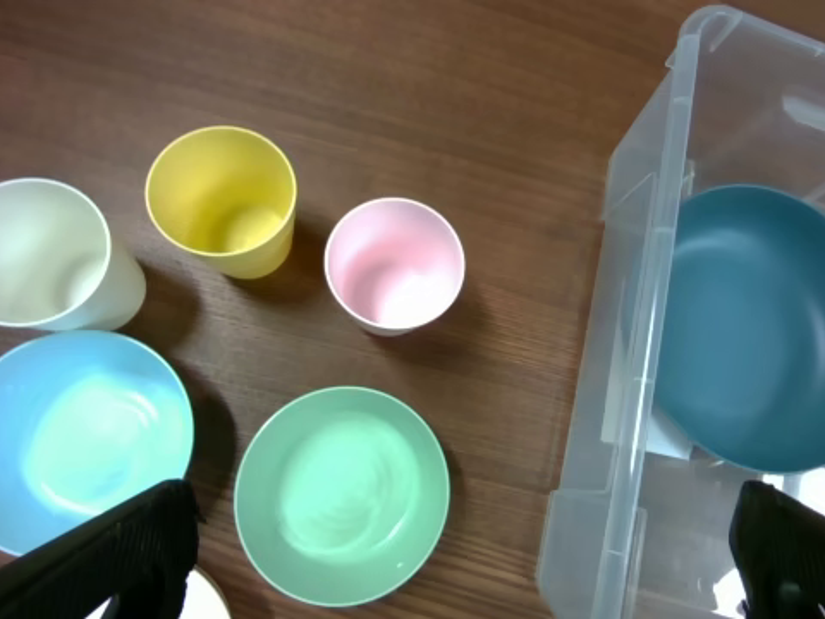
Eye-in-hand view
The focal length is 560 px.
<question>Compare the container at (774, 112) and the pink cup at (392, 246): which one is closer to the gripper's fingertips?</question>
<answer>pink cup</answer>
<question>The light blue bowl at (67, 437) left of the jaws?</question>
<answer>yes</answer>
<question>the spot where the yellow cup at (220, 179) is: what camera-relative move (left/right, up/down, forward/back) gets the pink cup at (392, 246) there? In millimetres, please. Count right and up and forward as positive.</question>
<answer>-103, 39, -25</answer>
<question>Judging by the picture, is the white cup at (38, 267) right of the gripper or left of it?</question>
<answer>left</answer>
<question>As seen in the frame, should the container at (774, 112) be carried up or down to reach the white cup at (38, 267)?</question>
<answer>down</answer>
<question>The white cup at (38, 267) won't move. To reach it, does the light blue bowl at (67, 437) go up or down in the image?</question>
<answer>up</answer>
